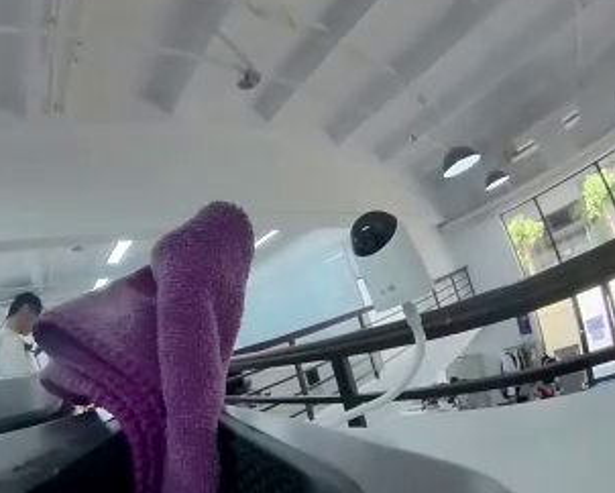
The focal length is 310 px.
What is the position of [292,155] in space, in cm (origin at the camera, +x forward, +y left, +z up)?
(469.5, 18.5, 135.5)

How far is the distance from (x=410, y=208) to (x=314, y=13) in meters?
4.90

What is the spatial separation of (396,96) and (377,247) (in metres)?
5.18

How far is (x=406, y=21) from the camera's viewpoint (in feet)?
12.36

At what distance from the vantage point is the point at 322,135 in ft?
17.82

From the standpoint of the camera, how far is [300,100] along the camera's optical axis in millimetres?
4447

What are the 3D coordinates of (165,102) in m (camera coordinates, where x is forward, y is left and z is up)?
(3.046, 1.466, 1.660)

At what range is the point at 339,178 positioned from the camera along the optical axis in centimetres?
540.4

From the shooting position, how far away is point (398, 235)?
38.2 centimetres

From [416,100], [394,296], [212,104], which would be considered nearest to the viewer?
[394,296]

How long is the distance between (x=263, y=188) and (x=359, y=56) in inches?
88.53

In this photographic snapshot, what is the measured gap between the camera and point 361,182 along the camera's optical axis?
5894mm

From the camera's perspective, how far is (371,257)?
38.9 cm

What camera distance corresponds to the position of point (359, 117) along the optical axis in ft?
16.95

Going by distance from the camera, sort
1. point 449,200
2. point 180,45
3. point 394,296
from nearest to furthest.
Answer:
point 394,296, point 180,45, point 449,200

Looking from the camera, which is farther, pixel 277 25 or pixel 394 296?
pixel 277 25

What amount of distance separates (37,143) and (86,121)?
591mm

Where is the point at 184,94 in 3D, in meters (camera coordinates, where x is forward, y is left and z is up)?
(3.195, 1.299, 1.798)

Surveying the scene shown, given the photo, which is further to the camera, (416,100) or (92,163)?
(416,100)

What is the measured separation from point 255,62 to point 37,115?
253.2cm

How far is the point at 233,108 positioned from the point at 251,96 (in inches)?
11.60

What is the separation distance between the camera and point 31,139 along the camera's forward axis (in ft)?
6.31

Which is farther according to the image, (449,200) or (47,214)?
(449,200)
